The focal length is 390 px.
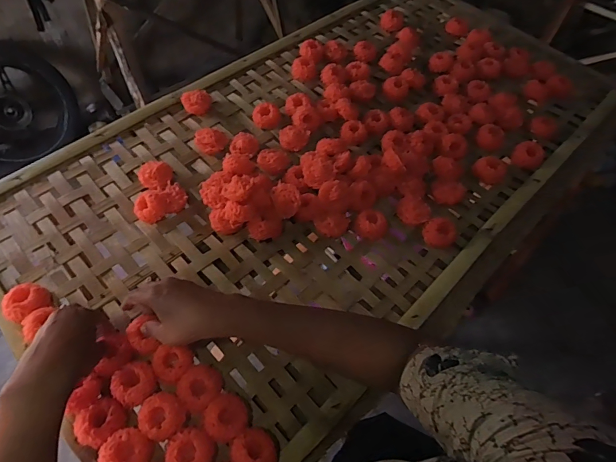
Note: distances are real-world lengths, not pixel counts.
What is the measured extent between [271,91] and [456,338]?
4.513ft

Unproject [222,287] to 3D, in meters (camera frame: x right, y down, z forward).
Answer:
(-0.122, 0.080, 0.553)

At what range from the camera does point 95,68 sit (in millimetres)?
1952

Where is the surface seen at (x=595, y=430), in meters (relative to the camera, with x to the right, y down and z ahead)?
(0.182, 0.127, 0.260)

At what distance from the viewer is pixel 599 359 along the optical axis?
1.42 meters

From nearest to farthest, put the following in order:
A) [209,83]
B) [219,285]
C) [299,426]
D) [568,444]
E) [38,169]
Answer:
[568,444] < [299,426] < [219,285] < [38,169] < [209,83]

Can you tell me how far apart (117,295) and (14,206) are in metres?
0.25

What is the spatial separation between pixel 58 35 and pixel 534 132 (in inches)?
79.26

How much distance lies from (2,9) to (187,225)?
1.69m

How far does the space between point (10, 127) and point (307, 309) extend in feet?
6.55

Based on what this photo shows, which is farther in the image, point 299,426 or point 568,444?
point 299,426

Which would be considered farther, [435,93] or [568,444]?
[435,93]

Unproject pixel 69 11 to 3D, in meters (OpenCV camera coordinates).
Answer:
(-1.100, -1.008, 1.763)

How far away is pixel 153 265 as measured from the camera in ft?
1.85

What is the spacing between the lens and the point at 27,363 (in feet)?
1.14

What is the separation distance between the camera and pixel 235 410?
0.45 metres

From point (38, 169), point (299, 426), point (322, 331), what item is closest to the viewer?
point (322, 331)

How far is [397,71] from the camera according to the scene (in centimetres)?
84.7

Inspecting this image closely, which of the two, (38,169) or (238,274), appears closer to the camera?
(238,274)

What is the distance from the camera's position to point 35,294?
501 mm

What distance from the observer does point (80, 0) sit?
1.75 metres

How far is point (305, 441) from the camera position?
45.1cm

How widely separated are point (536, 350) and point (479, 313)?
234 mm
